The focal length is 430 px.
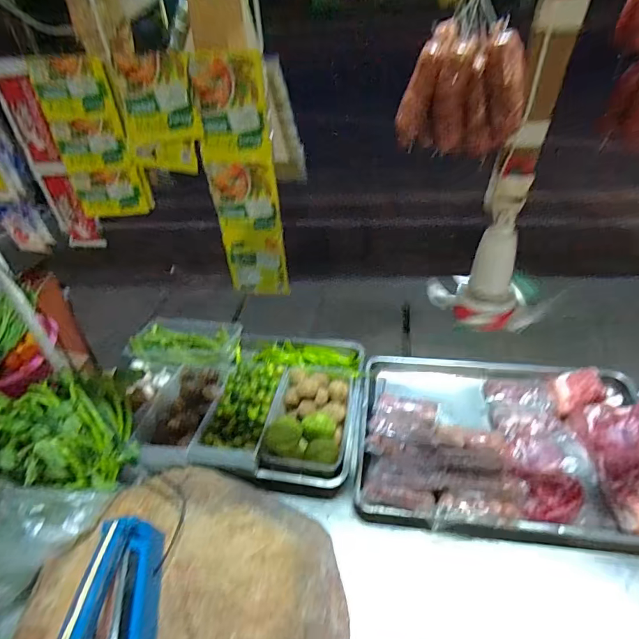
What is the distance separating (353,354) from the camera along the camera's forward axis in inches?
40.91

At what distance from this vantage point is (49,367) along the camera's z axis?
0.828 meters

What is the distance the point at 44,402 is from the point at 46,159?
15.87 inches

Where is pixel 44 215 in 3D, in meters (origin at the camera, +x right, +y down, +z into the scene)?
(-0.394, -0.148, 0.611)

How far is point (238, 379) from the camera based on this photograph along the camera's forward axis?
947 millimetres

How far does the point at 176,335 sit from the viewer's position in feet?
3.542

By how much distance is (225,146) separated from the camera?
51.8cm

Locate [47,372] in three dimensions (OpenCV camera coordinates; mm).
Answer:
(-527, 103, 827)

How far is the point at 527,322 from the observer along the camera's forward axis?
595 millimetres

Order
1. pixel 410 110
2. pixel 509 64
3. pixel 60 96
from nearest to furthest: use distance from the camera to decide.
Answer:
1. pixel 509 64
2. pixel 410 110
3. pixel 60 96

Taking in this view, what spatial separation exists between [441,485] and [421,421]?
163 millimetres

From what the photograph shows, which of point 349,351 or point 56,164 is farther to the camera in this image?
point 349,351

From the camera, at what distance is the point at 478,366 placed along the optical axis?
1012 millimetres

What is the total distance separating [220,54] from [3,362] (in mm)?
700

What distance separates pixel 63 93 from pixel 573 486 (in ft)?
3.211

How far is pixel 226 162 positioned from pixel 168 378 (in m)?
0.607

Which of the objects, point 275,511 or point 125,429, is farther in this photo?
point 125,429

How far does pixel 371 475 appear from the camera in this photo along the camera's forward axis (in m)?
0.791

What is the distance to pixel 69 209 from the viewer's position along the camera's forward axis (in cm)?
59.5

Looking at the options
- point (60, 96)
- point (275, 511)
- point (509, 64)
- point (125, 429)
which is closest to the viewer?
point (509, 64)

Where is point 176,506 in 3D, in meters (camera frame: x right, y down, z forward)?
(-0.244, 0.318, 0.727)

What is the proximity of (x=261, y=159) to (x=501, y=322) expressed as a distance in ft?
1.263

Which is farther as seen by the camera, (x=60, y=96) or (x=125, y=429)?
(x=125, y=429)
